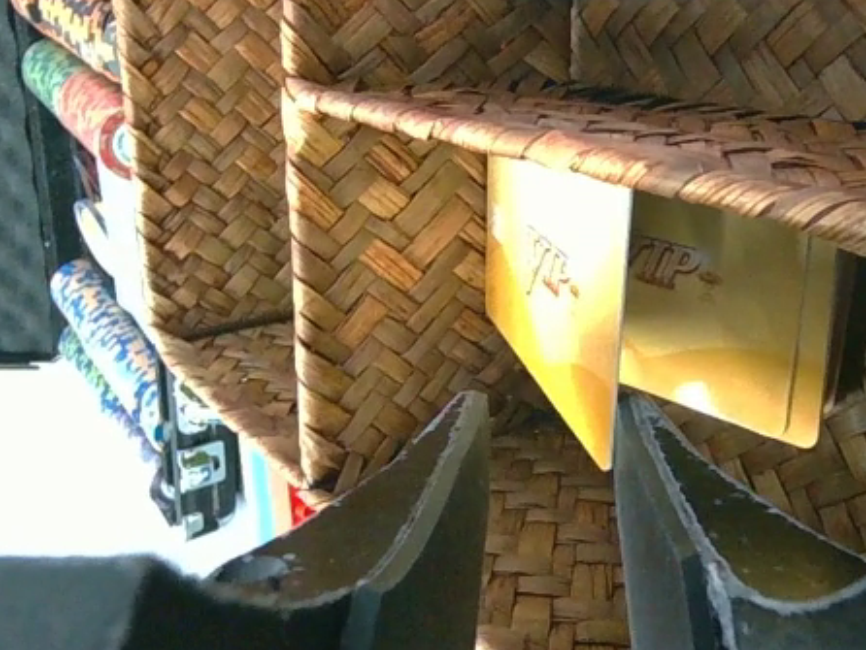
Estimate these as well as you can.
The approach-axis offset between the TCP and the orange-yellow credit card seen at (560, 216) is 36mm.
